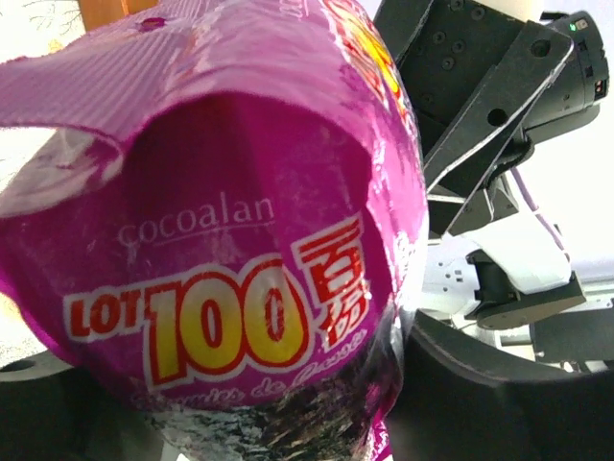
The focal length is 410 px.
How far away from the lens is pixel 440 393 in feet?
0.235

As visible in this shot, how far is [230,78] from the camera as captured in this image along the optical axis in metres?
0.064

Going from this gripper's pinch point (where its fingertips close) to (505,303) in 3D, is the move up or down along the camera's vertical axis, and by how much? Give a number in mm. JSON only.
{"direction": "down", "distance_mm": 65}

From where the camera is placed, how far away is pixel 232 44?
2.79 inches

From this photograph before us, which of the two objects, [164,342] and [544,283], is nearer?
[164,342]

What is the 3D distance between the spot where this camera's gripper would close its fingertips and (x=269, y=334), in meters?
0.079

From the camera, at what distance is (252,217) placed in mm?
67

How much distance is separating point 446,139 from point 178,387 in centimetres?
14.4

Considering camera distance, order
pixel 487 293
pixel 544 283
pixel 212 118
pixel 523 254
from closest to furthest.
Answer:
1. pixel 212 118
2. pixel 523 254
3. pixel 544 283
4. pixel 487 293

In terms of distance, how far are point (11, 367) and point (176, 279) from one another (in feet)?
0.115

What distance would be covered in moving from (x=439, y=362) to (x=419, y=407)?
1.3 cm

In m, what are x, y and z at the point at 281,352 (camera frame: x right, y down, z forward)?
(-0.004, 0.021, 0.071)

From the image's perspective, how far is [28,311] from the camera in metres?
0.069

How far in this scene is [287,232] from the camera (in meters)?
0.068

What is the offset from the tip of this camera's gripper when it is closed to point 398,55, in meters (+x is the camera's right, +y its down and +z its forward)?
(0.050, -0.097, 0.033)

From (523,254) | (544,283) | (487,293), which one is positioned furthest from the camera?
(487,293)

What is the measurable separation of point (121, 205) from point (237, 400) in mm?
39

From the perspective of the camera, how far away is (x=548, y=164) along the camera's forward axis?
69.7 centimetres

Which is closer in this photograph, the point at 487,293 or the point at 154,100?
the point at 154,100

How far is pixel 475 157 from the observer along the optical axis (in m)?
0.190

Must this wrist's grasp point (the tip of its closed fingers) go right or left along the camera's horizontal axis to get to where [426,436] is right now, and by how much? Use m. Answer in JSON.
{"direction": "right", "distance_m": 0.033}

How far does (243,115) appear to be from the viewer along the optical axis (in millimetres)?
63

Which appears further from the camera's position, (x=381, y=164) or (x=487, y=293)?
(x=487, y=293)

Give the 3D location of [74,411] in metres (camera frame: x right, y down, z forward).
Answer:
(-0.035, 0.027, 0.059)

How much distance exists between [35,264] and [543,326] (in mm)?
1059

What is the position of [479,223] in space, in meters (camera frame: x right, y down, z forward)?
(0.132, -0.005, 0.325)
